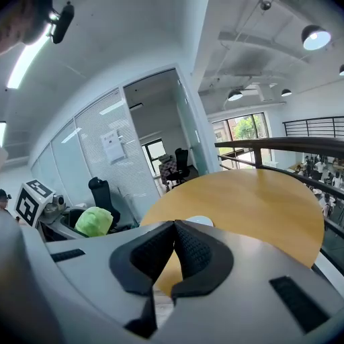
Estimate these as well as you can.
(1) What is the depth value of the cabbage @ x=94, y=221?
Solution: 15 cm or so.
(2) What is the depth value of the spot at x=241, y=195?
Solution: 50 cm or so.
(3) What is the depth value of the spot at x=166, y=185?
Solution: 320 cm or so.
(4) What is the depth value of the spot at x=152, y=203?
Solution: 169 cm or so.
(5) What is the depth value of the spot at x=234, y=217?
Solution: 38 cm or so.
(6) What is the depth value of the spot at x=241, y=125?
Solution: 447 cm or so.
